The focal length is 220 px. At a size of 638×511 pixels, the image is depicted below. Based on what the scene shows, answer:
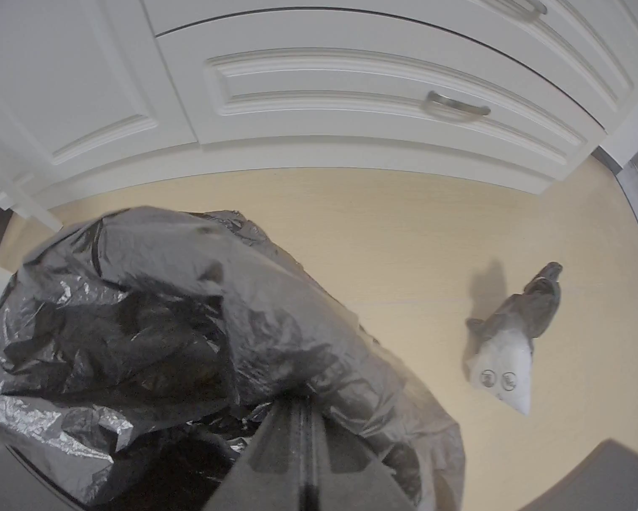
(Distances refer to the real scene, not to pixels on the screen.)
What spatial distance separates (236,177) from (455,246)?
0.42m

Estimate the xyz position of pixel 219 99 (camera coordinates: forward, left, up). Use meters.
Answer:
(0.250, 0.133, 0.220)

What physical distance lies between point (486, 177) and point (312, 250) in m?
0.42

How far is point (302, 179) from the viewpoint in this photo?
387 mm

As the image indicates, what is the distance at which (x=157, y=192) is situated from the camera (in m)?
0.37

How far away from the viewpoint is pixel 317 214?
357mm

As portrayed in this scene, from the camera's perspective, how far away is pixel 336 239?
1.112ft

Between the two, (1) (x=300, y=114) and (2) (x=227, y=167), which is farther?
(2) (x=227, y=167)

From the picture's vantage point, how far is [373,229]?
1.147 feet

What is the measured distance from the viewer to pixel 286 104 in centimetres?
27.4

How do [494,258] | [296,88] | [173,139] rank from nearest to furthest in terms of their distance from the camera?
[296,88]
[173,139]
[494,258]

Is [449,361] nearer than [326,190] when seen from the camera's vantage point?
Yes

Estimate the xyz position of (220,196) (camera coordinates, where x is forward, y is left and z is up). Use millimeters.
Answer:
(368, 178, 111)

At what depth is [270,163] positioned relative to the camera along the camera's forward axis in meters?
0.38

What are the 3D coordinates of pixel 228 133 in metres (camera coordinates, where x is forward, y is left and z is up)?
(0.302, 0.138, 0.194)

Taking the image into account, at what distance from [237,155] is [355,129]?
205 mm

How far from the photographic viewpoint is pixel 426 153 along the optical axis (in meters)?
0.36

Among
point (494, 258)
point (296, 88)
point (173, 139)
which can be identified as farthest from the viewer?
point (494, 258)

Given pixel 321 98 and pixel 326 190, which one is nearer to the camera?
pixel 321 98

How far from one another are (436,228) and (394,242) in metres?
0.09

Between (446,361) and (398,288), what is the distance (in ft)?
0.43

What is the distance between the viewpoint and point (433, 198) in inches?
15.27

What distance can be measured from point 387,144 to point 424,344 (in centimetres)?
32.2
